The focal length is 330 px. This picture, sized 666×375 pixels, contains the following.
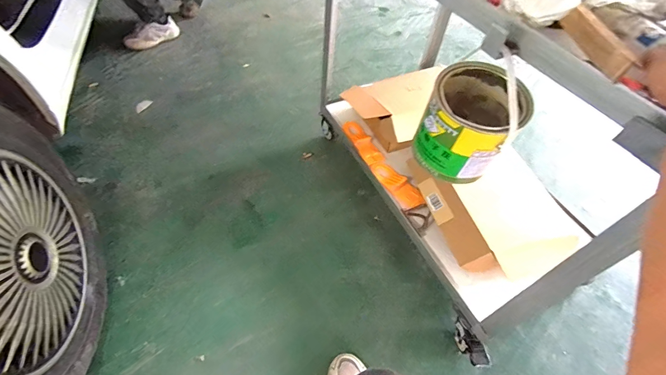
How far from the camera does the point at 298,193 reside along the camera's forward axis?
1.13 metres

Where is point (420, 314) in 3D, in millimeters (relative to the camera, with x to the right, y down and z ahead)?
(240, 347, 907)

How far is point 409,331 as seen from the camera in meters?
0.88

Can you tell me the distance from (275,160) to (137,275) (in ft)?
1.84

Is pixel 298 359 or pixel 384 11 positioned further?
pixel 384 11

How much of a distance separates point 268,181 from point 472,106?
0.72m

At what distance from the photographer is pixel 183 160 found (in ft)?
3.96

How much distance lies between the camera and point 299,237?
1.03m

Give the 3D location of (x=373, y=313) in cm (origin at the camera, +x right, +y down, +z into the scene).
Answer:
(11.1, 34.5, 90.9)

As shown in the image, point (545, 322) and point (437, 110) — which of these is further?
point (545, 322)

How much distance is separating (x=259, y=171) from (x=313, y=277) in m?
0.44

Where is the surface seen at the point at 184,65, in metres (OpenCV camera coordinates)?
(-0.687, -0.563, 1.533)

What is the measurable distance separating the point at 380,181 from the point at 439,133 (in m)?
0.45

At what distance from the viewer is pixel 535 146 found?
1.32m

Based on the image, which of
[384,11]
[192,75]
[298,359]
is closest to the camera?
[298,359]

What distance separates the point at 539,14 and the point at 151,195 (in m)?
1.14

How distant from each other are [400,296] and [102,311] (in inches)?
30.66

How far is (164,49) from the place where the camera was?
63.85 inches

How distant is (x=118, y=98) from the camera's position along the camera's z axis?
4.579 feet

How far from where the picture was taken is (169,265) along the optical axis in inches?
37.73

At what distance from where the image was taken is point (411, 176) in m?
1.02

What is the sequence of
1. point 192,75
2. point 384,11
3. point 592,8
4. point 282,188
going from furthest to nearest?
point 384,11
point 192,75
point 282,188
point 592,8

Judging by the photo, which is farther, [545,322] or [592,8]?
[545,322]
